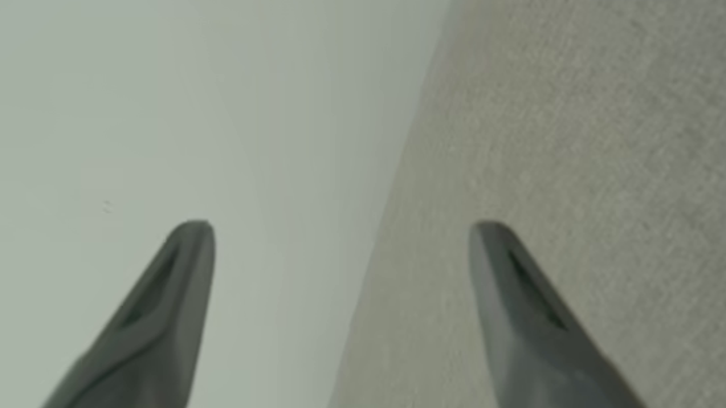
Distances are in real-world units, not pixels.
- direct distance point (109, 253)–point (657, 390): 0.680 metres.
- camera range to point (563, 194): 0.237 metres.
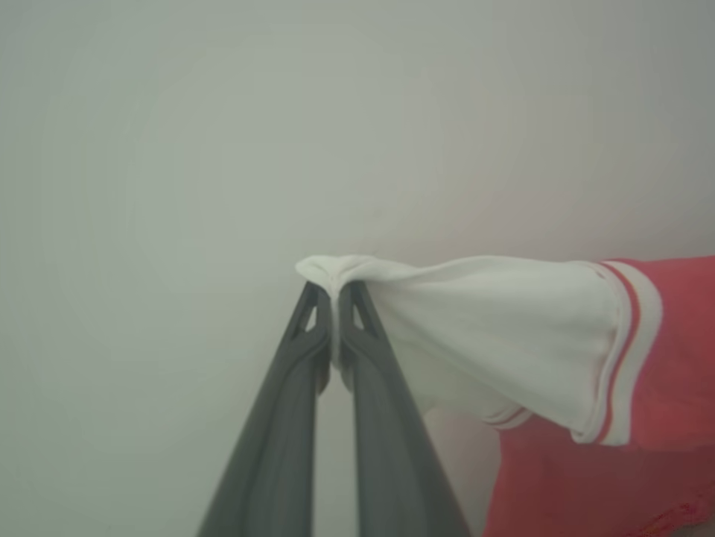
- direct distance the pale wall seen at (95, 148)–point (89, 273): 0.095 metres.
- camera range to the pale wall seen at (95, 148): 0.247 metres.
